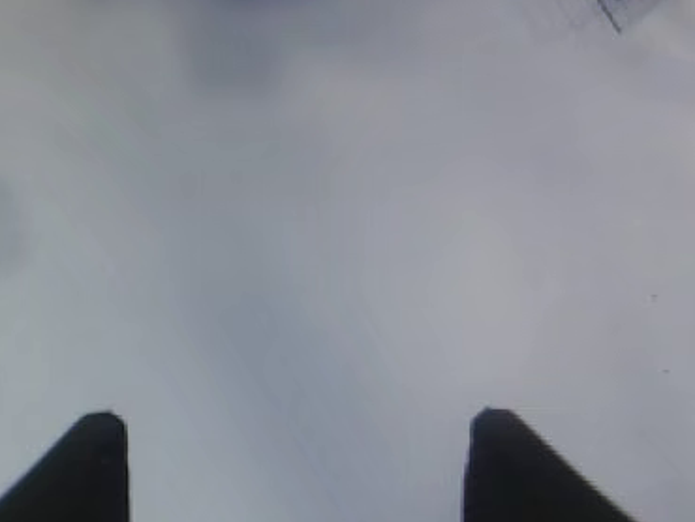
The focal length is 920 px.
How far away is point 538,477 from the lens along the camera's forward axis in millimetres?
100

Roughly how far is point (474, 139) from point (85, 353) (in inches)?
4.83

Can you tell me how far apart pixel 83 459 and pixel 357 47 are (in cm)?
17.4

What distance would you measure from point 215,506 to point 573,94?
0.505 feet

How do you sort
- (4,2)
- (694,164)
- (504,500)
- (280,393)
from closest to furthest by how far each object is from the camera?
1. (504,500)
2. (4,2)
3. (280,393)
4. (694,164)

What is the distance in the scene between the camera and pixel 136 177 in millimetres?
242

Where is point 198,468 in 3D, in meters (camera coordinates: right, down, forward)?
(-0.041, 0.057, 0.255)

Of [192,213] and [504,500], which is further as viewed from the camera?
[192,213]

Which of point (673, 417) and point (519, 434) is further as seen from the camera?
point (673, 417)

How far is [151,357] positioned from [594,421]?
0.434 ft

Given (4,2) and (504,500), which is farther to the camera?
(4,2)

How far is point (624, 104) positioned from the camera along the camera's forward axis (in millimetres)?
272

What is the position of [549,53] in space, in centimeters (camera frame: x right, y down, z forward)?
(5.7, -5.9, 26.5)

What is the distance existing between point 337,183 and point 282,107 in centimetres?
2.6

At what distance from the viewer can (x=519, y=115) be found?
26.5cm

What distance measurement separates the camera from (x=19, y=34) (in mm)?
232

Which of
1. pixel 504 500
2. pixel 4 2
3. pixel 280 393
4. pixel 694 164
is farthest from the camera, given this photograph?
pixel 694 164

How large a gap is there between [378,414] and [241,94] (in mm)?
98

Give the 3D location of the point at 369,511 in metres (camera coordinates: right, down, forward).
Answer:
(0.006, 0.072, 0.269)

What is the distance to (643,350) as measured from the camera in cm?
28.3

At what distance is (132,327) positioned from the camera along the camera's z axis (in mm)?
247

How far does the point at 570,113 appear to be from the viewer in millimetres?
269

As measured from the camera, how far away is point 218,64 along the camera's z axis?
244mm
